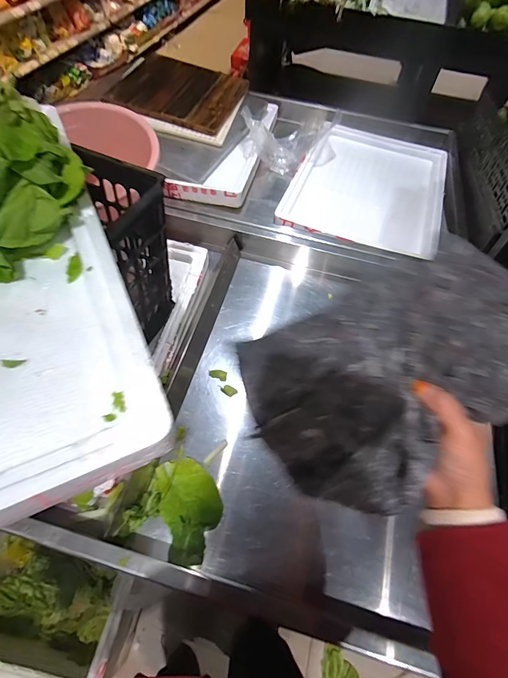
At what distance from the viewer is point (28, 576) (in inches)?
42.21

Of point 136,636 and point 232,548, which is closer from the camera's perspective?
point 232,548

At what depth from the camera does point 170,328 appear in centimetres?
77.5

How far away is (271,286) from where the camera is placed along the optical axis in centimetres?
94.1

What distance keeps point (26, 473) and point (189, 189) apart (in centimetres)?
99.4

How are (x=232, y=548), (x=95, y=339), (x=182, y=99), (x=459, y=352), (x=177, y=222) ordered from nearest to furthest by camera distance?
1. (x=459, y=352)
2. (x=95, y=339)
3. (x=232, y=548)
4. (x=177, y=222)
5. (x=182, y=99)

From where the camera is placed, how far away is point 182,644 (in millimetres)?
1072

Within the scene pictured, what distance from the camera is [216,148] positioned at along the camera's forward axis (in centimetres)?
118.3

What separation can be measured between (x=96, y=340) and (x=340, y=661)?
134.6 centimetres

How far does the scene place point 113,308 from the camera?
342 mm

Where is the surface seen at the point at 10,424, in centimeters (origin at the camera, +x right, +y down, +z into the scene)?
(-20.6, 7.2, 29.4)

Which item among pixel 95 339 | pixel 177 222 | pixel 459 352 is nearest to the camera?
pixel 459 352

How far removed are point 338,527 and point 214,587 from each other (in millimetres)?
717

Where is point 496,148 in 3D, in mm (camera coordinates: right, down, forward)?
(715, -561, 1028)

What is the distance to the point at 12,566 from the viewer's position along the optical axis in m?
1.062

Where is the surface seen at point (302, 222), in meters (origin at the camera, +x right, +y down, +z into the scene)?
(0.143, -0.342, 1.022)

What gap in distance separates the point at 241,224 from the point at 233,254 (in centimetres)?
10.0

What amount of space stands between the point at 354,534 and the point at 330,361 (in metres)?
0.469

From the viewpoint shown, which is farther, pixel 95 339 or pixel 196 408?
pixel 196 408

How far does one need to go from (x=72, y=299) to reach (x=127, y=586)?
867 millimetres

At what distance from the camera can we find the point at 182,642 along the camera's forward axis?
3.526ft

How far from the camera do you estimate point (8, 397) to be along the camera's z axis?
30.7cm

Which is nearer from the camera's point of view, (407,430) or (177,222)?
(407,430)
